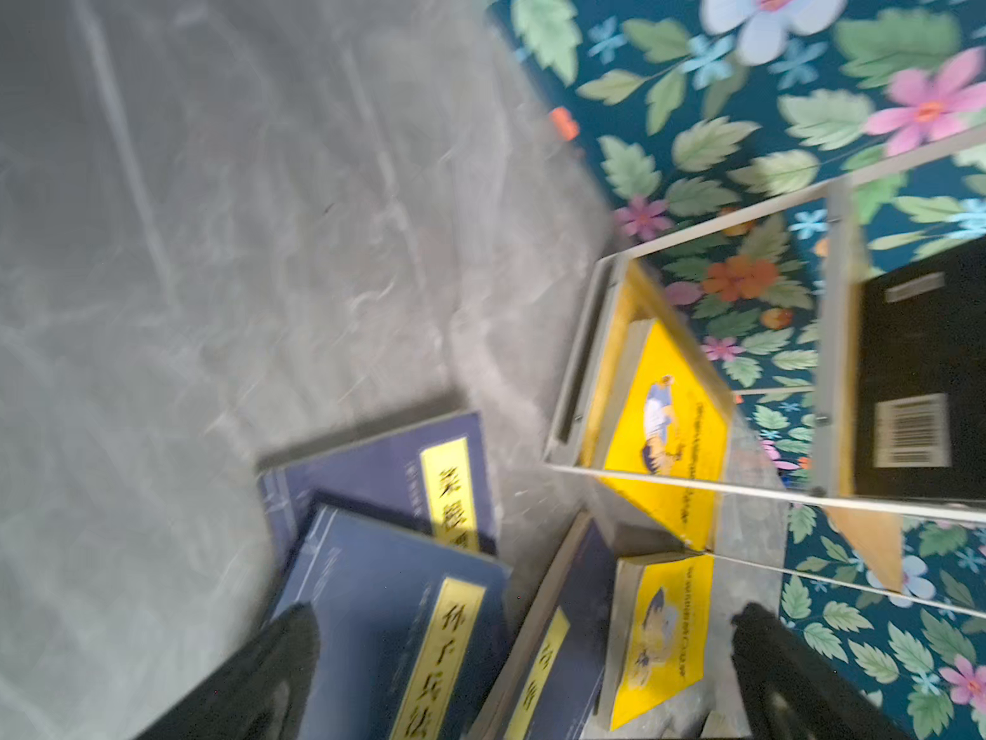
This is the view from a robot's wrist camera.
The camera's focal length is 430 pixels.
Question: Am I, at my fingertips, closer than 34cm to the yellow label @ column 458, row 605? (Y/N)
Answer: Y

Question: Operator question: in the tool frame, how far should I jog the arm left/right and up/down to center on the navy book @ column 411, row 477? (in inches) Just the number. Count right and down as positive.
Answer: [-2.8, 3.1]

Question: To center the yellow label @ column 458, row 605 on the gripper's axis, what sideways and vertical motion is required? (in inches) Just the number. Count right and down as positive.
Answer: [-1.6, 5.7]

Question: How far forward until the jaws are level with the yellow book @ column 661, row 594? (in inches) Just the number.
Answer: 9.5

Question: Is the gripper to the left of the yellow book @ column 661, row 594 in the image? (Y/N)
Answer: Y

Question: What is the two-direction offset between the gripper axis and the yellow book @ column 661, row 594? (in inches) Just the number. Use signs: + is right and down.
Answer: [5.6, 11.5]

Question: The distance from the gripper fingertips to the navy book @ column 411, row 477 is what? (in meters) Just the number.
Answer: 0.184

